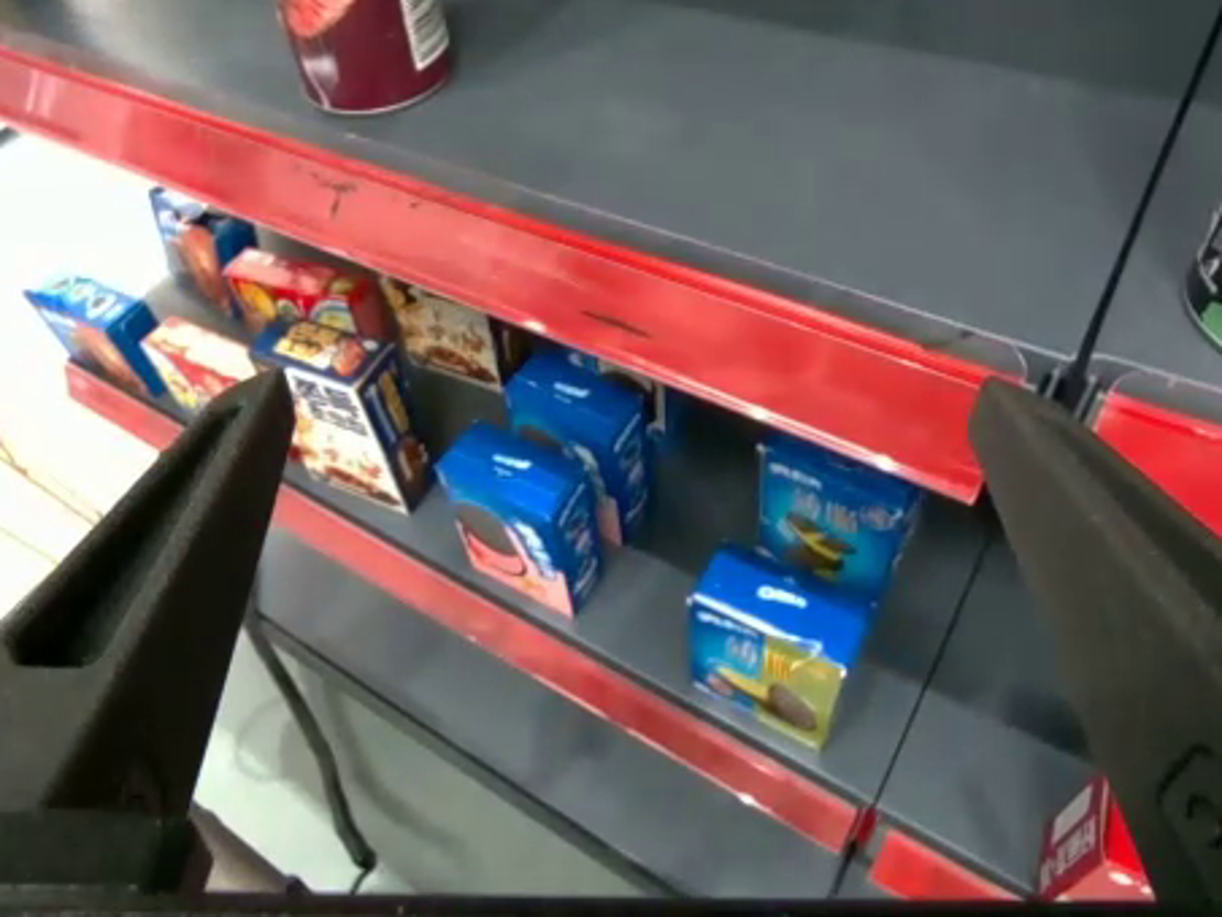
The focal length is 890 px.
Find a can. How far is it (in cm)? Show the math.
Location: (358, 9)
Endpoints: (287, 36), (440, 1)
Apparent size = √((440 − 287)² + (36 − 1)²) = 157 px
Actual size ≈ 6.2 cm
Depth = focal length × actual size ÷ apparent size = 890 × 6.2 ÷ 157 = 35.1 cm
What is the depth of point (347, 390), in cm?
62.6
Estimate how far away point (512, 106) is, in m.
0.358
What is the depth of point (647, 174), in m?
0.320
